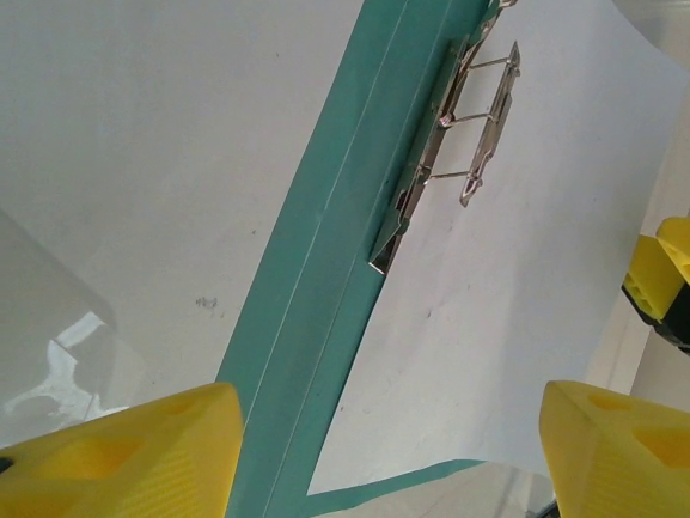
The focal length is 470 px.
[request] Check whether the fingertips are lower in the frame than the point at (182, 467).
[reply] No
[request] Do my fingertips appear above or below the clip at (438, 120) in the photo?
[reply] Below
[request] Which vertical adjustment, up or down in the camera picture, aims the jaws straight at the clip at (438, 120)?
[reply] Up
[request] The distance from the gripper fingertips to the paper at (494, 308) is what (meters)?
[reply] About 0.197m
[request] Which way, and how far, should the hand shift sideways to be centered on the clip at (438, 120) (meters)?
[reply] Right by 0.019m
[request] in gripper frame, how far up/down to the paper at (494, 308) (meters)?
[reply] Down by 0.091m
